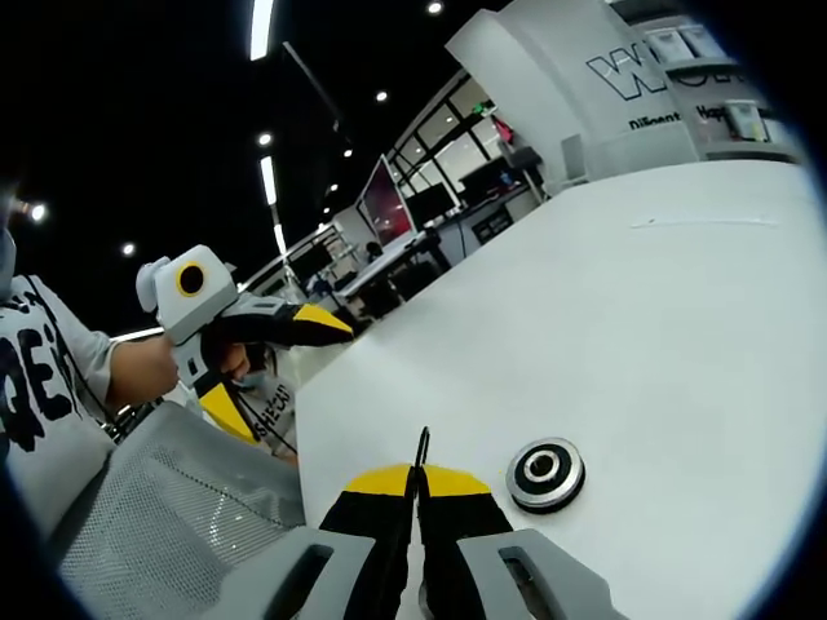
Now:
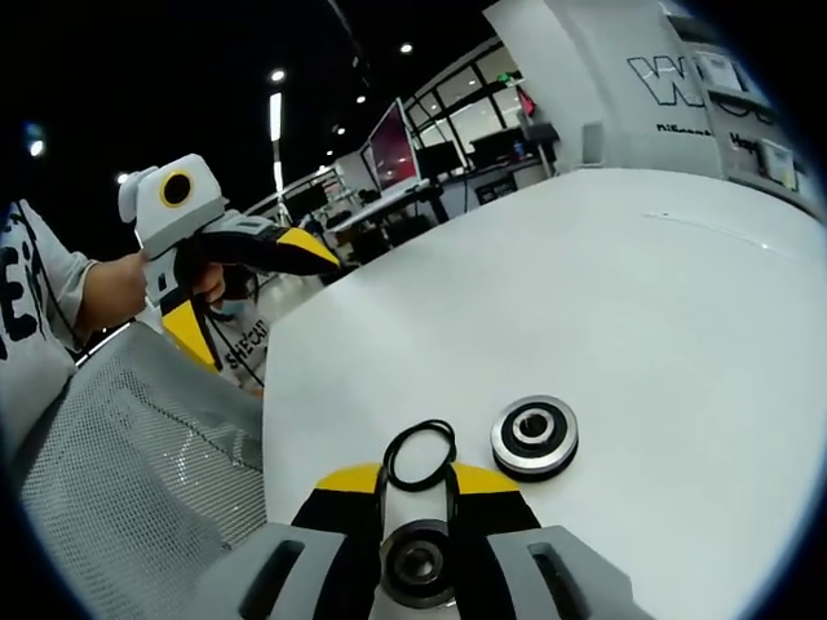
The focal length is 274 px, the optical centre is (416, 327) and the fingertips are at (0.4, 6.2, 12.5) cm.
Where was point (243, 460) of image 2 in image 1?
[282, 521]
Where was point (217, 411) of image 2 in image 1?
[252, 477]
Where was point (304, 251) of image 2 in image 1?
[320, 324]
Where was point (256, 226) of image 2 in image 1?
[272, 307]
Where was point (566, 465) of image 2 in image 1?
[574, 496]
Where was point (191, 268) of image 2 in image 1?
[216, 350]
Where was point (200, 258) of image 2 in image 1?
[224, 341]
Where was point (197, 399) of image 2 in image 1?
[232, 468]
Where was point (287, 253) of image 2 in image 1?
[304, 328]
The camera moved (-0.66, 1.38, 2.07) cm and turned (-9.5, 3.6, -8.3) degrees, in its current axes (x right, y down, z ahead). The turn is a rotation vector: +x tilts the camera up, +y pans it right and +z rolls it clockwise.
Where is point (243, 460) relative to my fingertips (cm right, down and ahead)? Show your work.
In image 1: (282, 521)
Lens distortion: too large to triangulate
Estimated depth: about 19.3 cm
Right of the camera: about -15.9 cm
Down from the camera: about 12.2 cm
From the fingertips = (right, down, depth) - fingertips = (-15.9, 12.2, 19.3) - (0.4, 6.2, 12.5) = (-16.3, 6.0, 6.8) cm
If I closed now, would that point be between the fingertips? no
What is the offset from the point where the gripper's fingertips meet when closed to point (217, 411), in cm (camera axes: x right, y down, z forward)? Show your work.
In image 1: (252, 477)
Lens distortion: too large to triangulate
Estimated depth: about 21.9 cm
Right of the camera: about -20.6 cm
Down from the camera: about 8.6 cm
From the fingertips = (right, down, depth) - fingertips = (-20.6, 8.6, 21.9) - (0.4, 6.2, 12.5) = (-21.0, 2.4, 9.4) cm
If I closed now, would that point be between the fingertips? no
